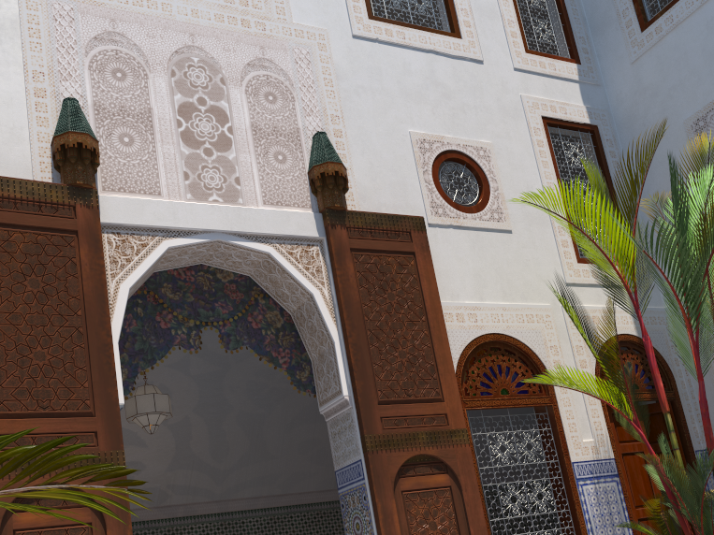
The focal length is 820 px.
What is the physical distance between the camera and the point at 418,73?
486 centimetres

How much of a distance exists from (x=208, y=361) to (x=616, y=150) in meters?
3.15

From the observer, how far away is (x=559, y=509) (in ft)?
13.9

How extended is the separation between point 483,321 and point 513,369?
304 millimetres

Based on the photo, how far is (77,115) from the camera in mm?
3594

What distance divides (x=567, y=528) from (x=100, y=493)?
2440mm

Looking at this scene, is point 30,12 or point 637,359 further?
point 637,359

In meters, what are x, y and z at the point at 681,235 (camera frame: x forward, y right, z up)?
(3.64, 1.40, 0.13)

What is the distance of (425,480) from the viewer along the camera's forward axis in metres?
3.70

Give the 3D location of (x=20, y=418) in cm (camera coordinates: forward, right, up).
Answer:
(295, -124, -55)

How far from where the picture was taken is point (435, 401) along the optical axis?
390 cm

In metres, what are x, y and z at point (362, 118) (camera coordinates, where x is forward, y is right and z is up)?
(4.51, 0.03, 0.77)

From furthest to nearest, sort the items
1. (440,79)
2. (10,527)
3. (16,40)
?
(440,79), (16,40), (10,527)

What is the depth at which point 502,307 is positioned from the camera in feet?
14.5

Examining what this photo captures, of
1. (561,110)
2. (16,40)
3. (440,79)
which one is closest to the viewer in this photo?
(16,40)

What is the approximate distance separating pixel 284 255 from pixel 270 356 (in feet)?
1.62

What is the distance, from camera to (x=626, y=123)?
547 centimetres

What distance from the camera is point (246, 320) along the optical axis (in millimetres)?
3995

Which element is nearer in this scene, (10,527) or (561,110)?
(10,527)

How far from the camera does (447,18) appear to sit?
5228 millimetres

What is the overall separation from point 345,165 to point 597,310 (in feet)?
5.56

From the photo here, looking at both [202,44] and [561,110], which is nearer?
[202,44]

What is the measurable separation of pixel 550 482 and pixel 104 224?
261 cm
